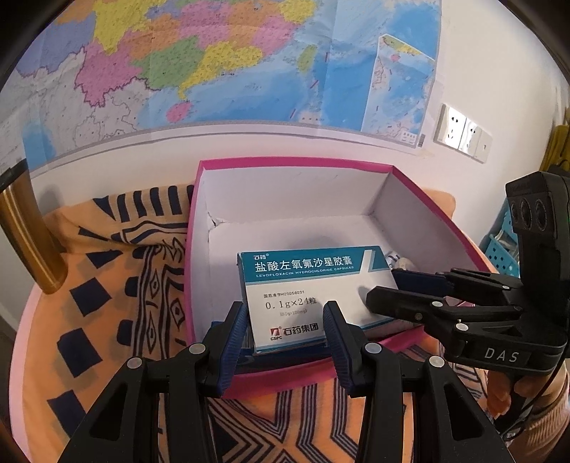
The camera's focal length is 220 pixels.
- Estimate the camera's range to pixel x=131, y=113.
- 203 mm
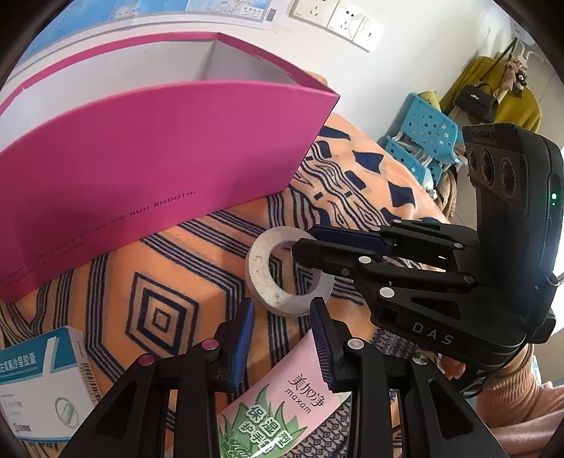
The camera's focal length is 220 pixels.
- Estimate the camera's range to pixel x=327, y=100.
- 119 mm
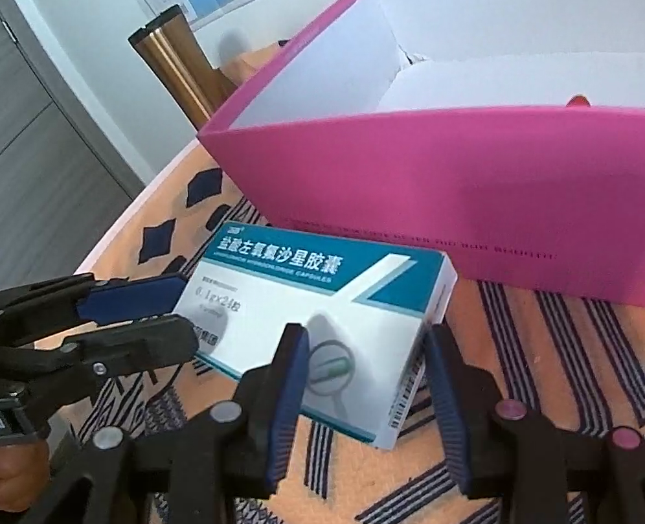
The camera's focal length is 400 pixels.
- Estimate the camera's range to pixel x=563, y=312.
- 159 mm
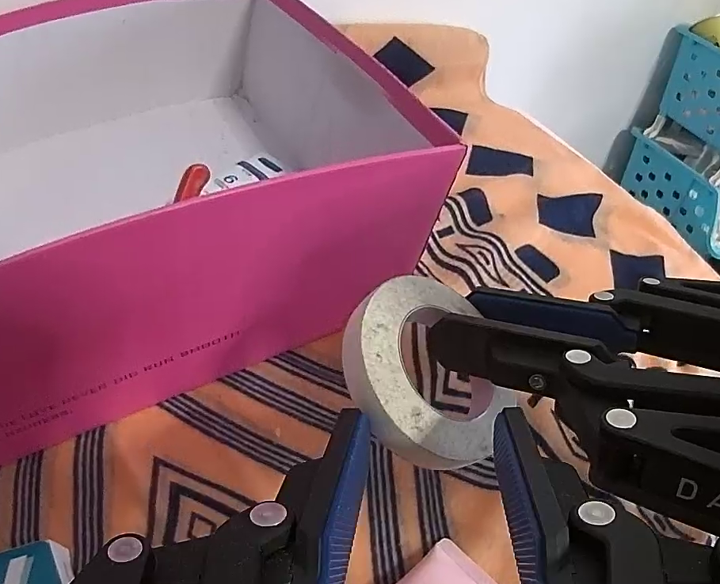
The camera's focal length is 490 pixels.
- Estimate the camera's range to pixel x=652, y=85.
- 703 mm
